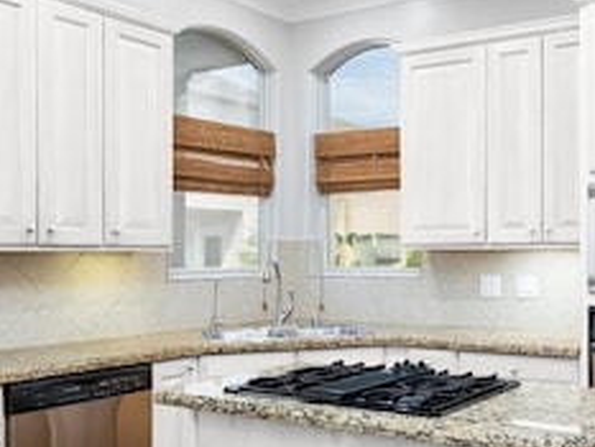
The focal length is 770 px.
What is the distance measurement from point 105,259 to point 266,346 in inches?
38.5

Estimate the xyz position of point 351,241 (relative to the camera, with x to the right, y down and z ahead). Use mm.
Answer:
(378, 122, 5063)

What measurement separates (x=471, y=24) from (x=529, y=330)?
182cm

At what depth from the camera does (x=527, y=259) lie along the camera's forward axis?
163 inches

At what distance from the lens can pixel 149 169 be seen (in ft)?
13.0

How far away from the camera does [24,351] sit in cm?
376

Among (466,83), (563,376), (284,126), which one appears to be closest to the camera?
(563,376)

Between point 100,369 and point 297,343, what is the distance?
37.9 inches

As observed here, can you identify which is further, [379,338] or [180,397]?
[379,338]

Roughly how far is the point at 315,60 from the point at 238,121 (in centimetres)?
65

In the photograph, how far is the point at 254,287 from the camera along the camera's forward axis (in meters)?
5.06

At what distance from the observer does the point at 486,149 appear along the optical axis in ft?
13.0

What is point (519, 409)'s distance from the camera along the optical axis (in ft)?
6.31

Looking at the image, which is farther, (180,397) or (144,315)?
(144,315)

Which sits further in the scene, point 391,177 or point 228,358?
point 391,177

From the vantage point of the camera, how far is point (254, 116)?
5.21 m

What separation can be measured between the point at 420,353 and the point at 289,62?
234cm

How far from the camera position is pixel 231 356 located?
386 cm

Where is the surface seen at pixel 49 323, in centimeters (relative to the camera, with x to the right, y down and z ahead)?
(-114, 49, 397)

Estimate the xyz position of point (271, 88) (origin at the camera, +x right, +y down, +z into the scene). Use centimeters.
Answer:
(-13, -89, 524)

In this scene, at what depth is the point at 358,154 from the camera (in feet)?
16.1

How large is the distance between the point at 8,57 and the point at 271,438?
206 centimetres

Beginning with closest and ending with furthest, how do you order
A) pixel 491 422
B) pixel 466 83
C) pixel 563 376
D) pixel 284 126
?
1. pixel 491 422
2. pixel 563 376
3. pixel 466 83
4. pixel 284 126
